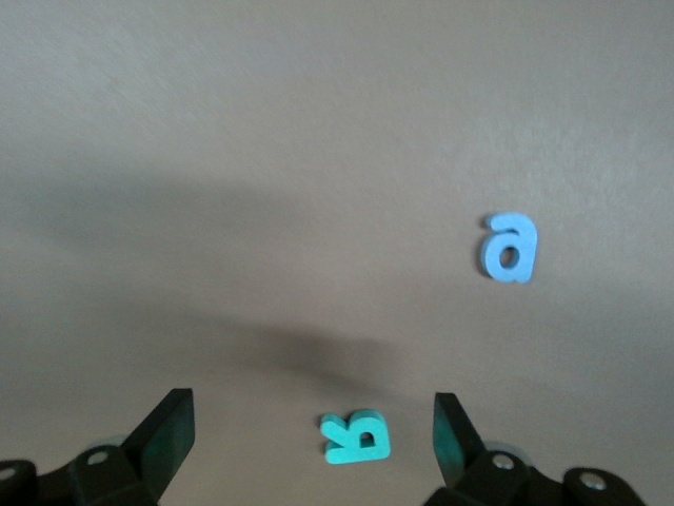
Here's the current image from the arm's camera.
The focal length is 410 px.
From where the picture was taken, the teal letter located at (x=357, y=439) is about 0.210 m away.
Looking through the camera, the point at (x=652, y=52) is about 0.184 m away.
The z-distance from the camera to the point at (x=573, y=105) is 0.188 m.
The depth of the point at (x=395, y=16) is 0.183 m.
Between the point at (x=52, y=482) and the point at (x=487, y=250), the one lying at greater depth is the point at (x=487, y=250).
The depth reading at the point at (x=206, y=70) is 0.188 m.
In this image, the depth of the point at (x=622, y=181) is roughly 0.194 m.
